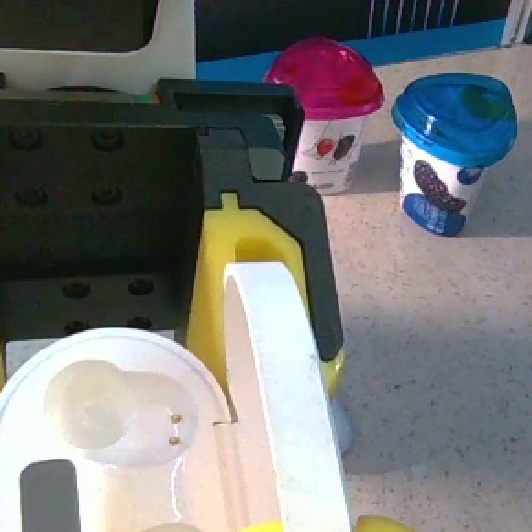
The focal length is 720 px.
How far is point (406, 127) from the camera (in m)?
0.554
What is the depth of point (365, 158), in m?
0.678
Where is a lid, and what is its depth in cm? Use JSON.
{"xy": [457, 116], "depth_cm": 55.3}
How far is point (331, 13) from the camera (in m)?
0.811
